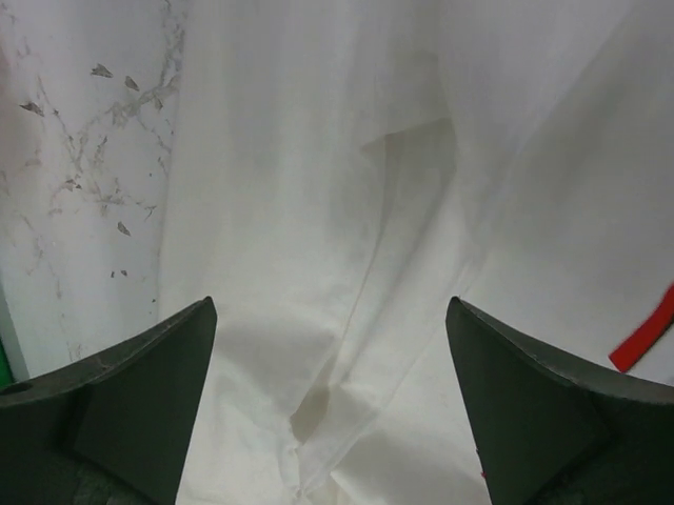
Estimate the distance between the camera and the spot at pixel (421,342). ~21.0 cm.
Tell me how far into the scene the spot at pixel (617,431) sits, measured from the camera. ~6.0 cm.
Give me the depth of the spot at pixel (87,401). ~7.3 cm.
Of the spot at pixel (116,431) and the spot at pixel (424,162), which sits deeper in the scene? The spot at pixel (424,162).
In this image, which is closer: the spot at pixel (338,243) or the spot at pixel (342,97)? The spot at pixel (342,97).
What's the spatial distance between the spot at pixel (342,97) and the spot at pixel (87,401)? ~14.7 cm.
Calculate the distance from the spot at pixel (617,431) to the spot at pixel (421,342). ~15.1 cm.
